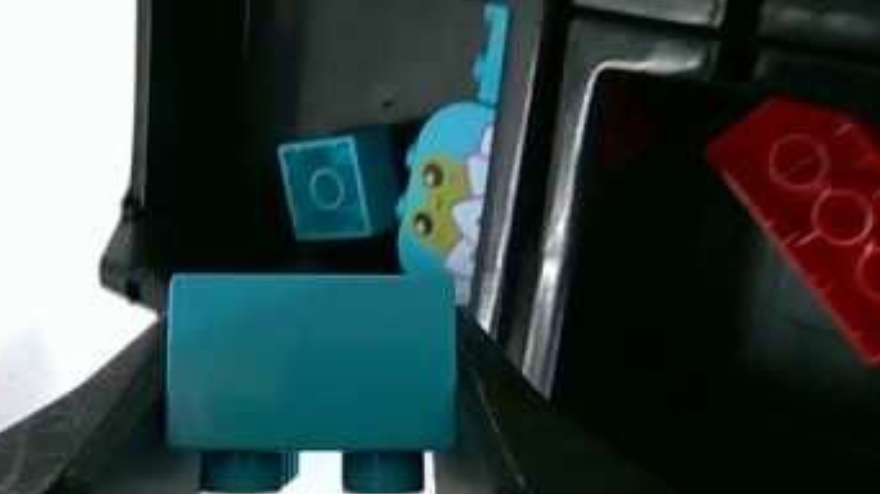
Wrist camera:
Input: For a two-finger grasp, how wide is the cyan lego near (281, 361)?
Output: A grasp on the cyan lego near (281, 361) requires a jaw opening of about 20 mm.
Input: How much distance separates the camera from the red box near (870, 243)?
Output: The picture puts the red box near (870, 243) at a depth of 230 mm.
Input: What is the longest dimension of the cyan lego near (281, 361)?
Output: In real life, the cyan lego near (281, 361) is about 33 mm long.
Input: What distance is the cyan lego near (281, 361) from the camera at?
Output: The cyan lego near (281, 361) is at a depth of 115 mm.
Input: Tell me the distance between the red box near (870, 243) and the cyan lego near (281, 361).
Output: In the real scene, the red box near (870, 243) and the cyan lego near (281, 361) are separated by 170 mm, point to point.
